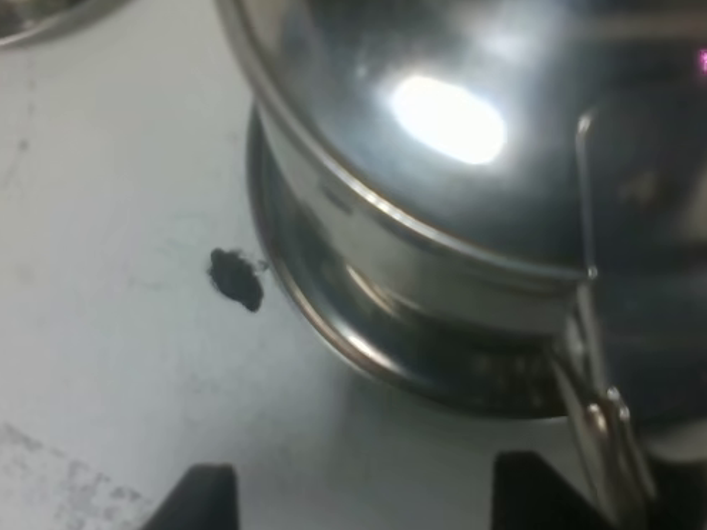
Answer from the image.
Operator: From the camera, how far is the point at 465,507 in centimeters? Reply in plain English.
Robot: It's roughly 15 cm from the lens.
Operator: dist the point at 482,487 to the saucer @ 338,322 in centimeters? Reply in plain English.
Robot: Around 4 cm, point to point.
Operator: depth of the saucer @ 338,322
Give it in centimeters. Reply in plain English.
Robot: I'd estimate 16 cm.
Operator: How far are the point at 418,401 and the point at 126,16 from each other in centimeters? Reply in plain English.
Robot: About 9 cm.
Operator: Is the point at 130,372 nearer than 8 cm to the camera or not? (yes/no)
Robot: no
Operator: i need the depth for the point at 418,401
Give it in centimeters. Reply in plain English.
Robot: About 16 cm.
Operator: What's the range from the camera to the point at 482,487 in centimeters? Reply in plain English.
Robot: Close to 16 cm.
